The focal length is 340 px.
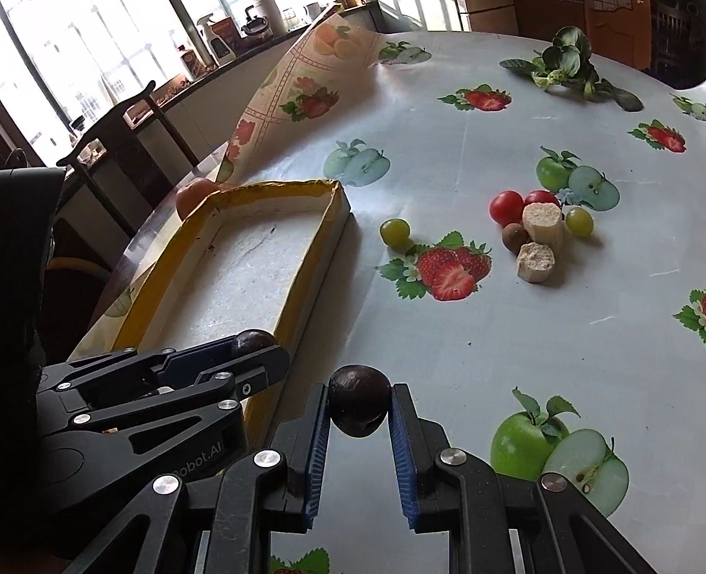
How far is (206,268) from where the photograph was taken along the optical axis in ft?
1.20

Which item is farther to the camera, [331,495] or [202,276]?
[202,276]

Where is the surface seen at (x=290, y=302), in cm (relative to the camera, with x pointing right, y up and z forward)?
(-4.5, -1.1, 24.2)

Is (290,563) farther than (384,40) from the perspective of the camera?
No

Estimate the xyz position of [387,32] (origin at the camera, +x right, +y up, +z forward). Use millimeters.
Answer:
(179, 1370, 1426)

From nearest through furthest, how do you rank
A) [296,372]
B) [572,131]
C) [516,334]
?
1. [516,334]
2. [296,372]
3. [572,131]

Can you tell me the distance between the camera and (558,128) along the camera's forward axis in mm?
312

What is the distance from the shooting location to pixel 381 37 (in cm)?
49.1

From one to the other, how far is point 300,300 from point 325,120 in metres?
0.32

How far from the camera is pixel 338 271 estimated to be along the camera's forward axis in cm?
30.2

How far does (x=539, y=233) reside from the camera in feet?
0.76

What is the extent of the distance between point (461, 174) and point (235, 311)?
0.27m

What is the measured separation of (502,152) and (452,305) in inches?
7.69

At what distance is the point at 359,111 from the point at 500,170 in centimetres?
22.8

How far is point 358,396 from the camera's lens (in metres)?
0.11

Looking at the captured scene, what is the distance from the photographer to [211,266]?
364mm

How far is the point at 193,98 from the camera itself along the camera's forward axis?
108.1 cm

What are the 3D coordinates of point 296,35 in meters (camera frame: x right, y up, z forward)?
(-0.259, 1.147, 1.208)

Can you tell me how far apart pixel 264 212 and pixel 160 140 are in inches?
40.44

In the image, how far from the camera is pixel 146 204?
1.09 m

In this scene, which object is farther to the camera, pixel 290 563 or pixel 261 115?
pixel 261 115

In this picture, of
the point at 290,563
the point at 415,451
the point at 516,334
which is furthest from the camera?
the point at 516,334

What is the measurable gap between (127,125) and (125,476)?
130.1 centimetres
